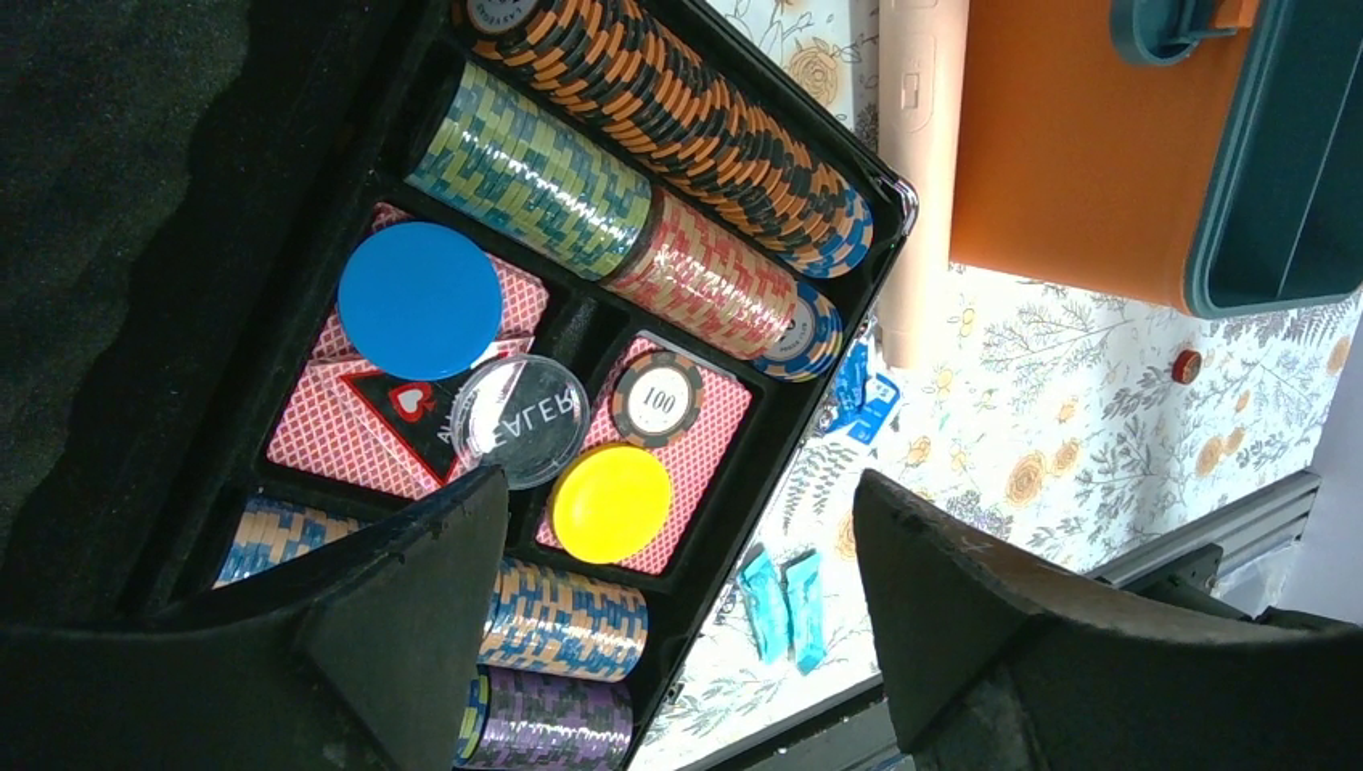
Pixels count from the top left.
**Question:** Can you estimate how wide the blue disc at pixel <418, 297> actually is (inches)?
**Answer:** Approximately 1.9 inches

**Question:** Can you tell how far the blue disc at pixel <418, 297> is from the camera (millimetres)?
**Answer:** Approximately 217 millimetres

